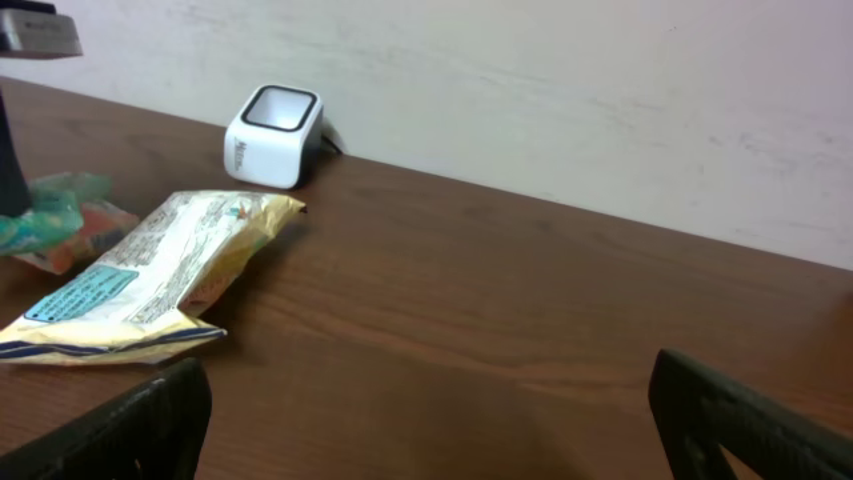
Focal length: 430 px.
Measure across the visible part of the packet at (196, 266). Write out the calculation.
Real size: about 19.1 cm
Edge pixels: (72, 365), (284, 196)
Apparent size = sqrt((284 - 72)^2 + (365 - 196)^2) = 271 px
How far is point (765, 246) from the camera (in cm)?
59.9
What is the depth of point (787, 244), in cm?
59.4
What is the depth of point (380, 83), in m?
0.572
